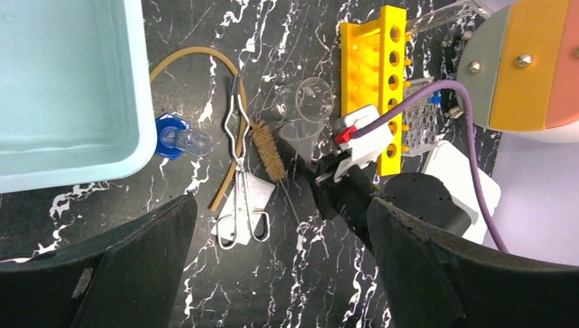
Looking down the gripper's axis, how far ahead of the tips is the amber rubber tube at (x=190, y=50)?
A) 14.6 inches
B) 10.1 inches
B
Compared with the jaws, is the amber rubber tube at (x=190, y=50) on the left or the right?
A) left
B) right
A
How far would the fingers have to move in a straight line to touch the teal bin at (x=79, y=137)?
A) 24.1 inches
B) 2.3 inches
C) 11.0 inches
D) 5.0 inches
C
